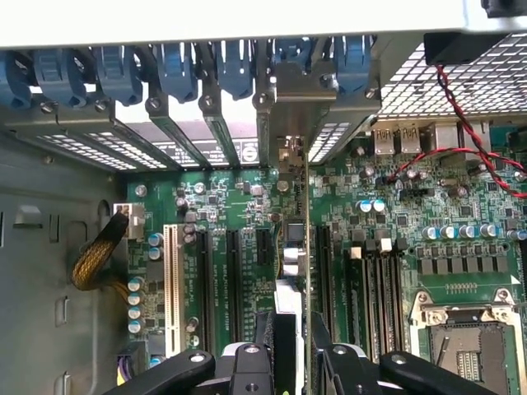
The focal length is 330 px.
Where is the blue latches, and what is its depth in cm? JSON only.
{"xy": [177, 69], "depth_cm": 10.7}
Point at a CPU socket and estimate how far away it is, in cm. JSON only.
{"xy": [460, 337], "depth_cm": 21.9}
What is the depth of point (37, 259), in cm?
14.9
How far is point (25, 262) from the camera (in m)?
0.14
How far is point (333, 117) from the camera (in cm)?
12.9
